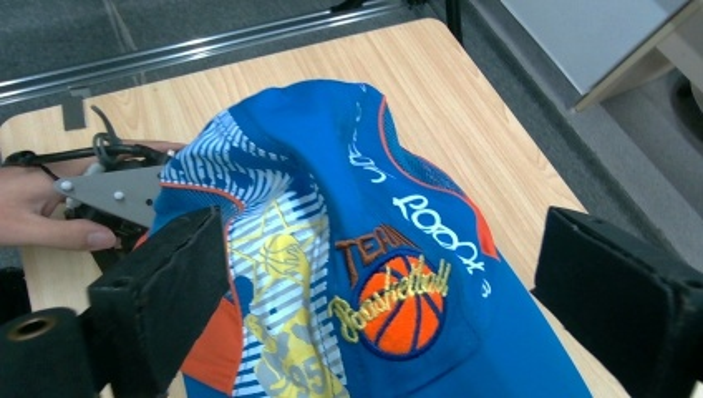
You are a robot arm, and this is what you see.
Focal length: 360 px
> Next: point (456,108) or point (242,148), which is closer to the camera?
point (242,148)
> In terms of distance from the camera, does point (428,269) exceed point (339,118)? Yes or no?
no
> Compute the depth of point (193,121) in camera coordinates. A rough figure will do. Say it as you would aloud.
forty-three centimetres
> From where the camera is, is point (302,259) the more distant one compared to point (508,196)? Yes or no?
no
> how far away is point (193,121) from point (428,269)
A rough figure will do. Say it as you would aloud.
thirty-nine centimetres
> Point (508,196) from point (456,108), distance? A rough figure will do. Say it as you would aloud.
fourteen centimetres
